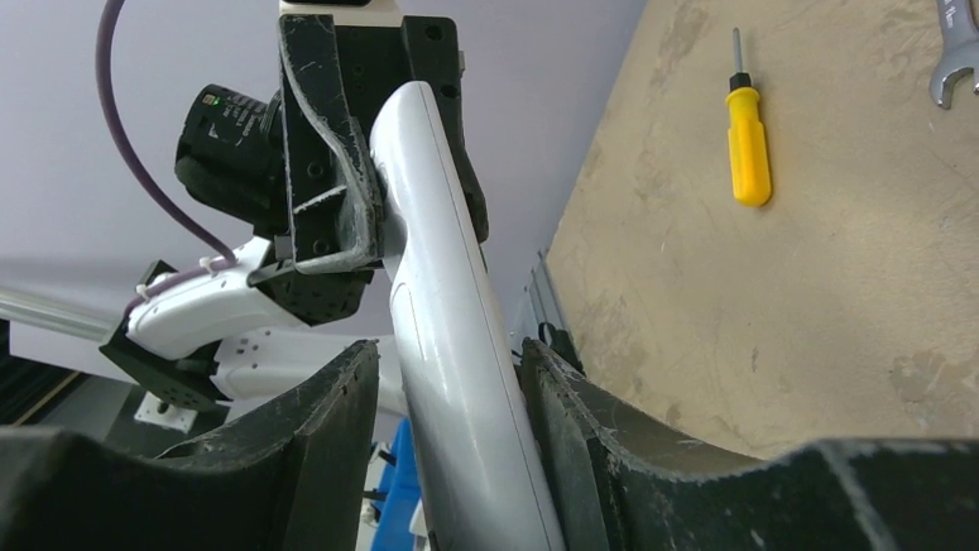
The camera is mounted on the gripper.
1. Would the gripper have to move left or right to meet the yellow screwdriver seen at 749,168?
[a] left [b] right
b
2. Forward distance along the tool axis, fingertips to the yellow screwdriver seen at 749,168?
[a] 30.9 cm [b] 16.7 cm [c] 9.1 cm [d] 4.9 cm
b
